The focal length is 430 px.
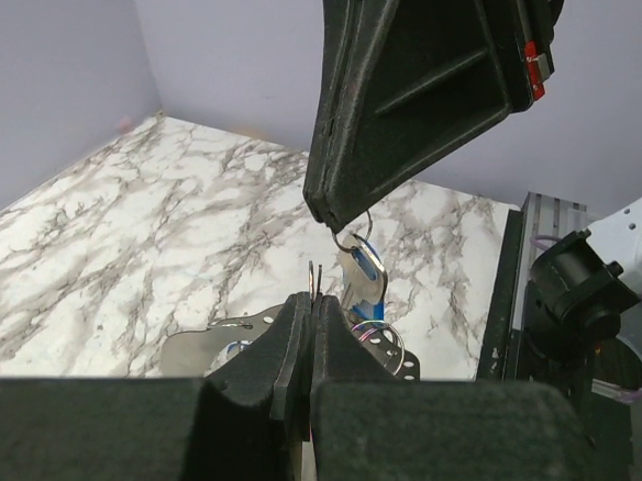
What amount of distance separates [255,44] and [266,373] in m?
0.764

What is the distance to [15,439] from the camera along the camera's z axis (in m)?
0.032

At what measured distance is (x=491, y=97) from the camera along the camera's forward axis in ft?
0.508

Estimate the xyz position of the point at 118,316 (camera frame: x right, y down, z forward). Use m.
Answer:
(-0.242, 0.091, 0.517)

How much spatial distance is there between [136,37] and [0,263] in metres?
0.476

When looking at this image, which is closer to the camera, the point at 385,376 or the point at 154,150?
the point at 385,376

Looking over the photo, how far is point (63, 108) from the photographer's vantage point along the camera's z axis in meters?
0.721

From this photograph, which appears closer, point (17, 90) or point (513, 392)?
point (513, 392)

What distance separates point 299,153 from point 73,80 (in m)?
0.390

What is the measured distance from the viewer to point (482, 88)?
0.154 meters

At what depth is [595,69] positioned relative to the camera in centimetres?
56.7

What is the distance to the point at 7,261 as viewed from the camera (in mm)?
580

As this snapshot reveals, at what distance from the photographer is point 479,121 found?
0.156m

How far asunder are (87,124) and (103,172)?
0.106 meters

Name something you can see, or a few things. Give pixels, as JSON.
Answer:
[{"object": "silvery key", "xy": [363, 266]}, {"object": "keyring", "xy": [317, 275]}]

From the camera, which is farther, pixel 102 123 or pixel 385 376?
pixel 102 123

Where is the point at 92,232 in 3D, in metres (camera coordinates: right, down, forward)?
(-0.329, -0.012, 0.628)

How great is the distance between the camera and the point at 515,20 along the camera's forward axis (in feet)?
0.462
